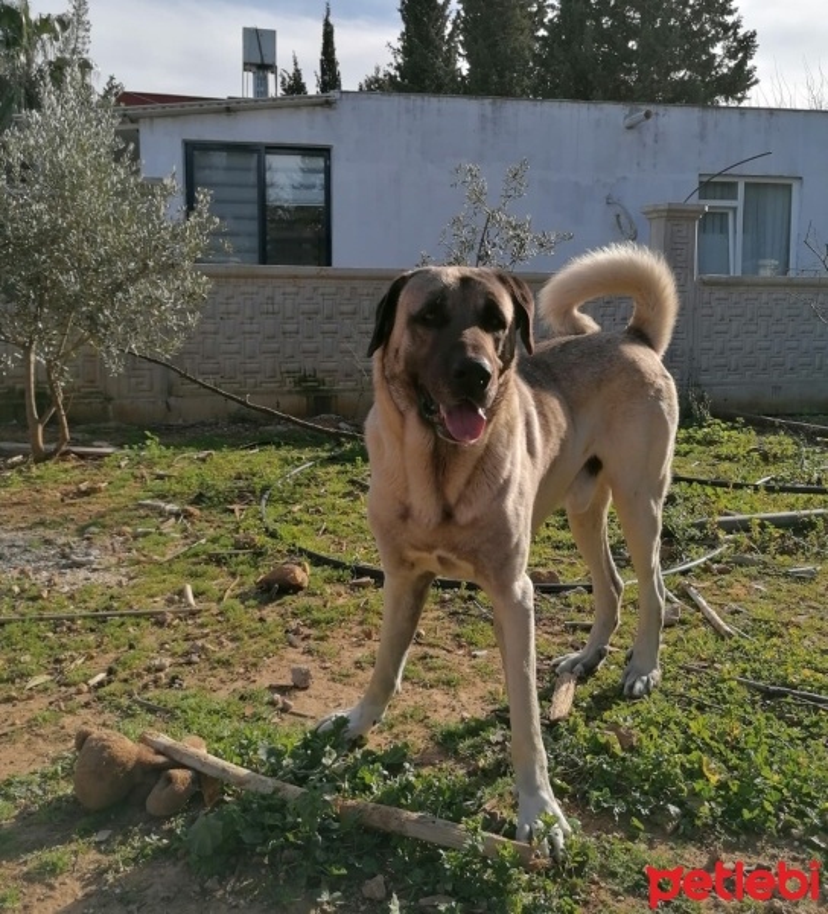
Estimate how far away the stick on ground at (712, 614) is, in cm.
486.1
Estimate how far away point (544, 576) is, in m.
5.428
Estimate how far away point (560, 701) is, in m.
3.828
